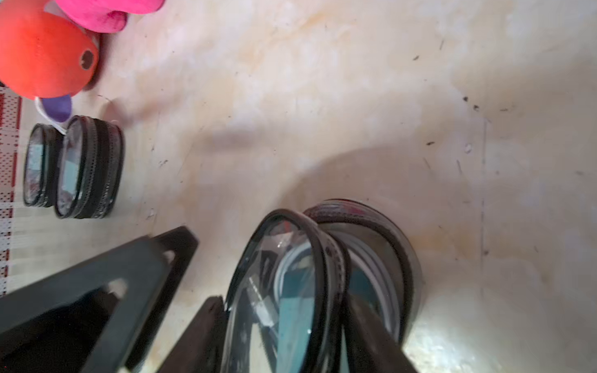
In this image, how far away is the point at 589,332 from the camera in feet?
0.360

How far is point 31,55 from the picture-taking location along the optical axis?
0.248 m

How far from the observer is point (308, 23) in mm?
169

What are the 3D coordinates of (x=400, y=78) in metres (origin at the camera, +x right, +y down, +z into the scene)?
(0.052, -0.052, 0.142)

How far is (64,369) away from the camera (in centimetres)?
11.3

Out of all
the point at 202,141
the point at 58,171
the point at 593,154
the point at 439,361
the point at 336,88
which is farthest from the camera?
the point at 58,171

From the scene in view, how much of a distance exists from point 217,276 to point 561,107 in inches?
8.26

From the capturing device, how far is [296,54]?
0.174 metres

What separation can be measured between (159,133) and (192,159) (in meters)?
0.057

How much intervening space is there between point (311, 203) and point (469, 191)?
7.9cm

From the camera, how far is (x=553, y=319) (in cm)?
11.4

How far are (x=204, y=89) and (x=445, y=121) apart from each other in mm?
178

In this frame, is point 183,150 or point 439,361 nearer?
point 439,361

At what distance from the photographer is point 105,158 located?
27.0cm

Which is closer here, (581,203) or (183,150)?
(581,203)

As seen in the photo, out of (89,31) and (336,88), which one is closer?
(336,88)

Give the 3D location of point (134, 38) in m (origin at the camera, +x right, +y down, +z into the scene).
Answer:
(-0.185, -0.155, 0.284)

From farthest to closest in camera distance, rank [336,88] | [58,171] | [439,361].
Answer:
[58,171]
[336,88]
[439,361]

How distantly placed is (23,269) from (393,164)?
622 millimetres

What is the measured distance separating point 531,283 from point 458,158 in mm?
52

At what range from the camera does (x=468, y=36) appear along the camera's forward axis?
127 mm

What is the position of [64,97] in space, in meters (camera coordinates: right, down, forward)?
(-0.276, -0.098, 0.297)

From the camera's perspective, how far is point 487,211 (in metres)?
0.124
